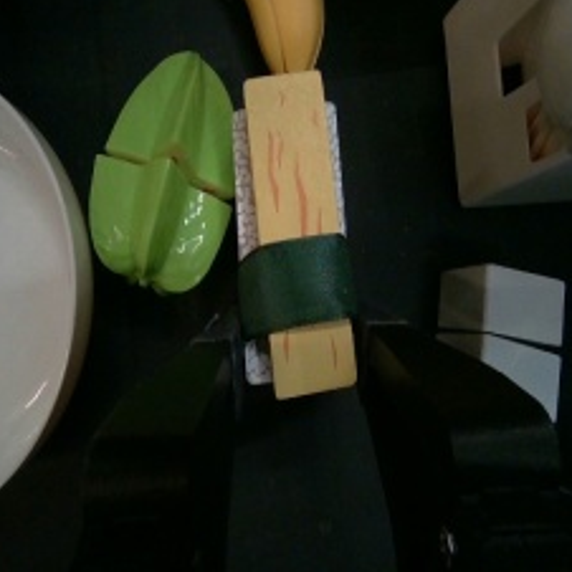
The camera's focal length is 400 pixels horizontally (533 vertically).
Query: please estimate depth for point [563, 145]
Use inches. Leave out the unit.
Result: 5.4
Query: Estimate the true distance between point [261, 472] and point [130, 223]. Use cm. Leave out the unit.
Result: 10.0
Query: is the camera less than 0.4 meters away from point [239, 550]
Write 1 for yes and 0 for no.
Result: 1
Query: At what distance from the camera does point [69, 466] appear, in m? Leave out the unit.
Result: 0.165
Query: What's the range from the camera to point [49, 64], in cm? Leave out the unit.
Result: 17.7
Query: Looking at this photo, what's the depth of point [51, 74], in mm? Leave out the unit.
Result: 177
